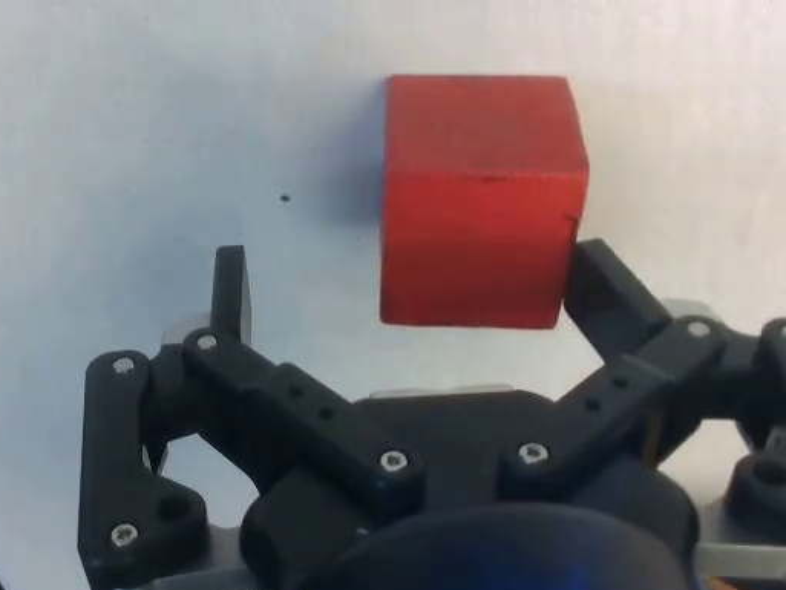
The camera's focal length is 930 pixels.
The span of the cube at column 480, row 199 from edge to edge is 44 mm.
